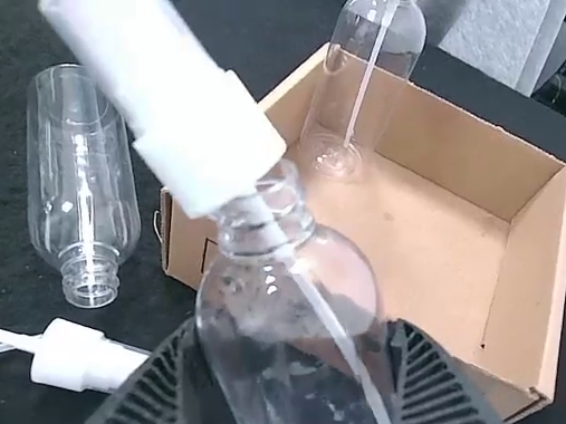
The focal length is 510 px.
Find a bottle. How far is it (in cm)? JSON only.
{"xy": [291, 323], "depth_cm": 10.2}
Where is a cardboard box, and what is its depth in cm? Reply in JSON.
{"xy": [458, 214], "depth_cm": 28.9}
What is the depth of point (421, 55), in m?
0.398
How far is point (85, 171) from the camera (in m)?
0.203
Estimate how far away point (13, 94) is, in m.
0.262
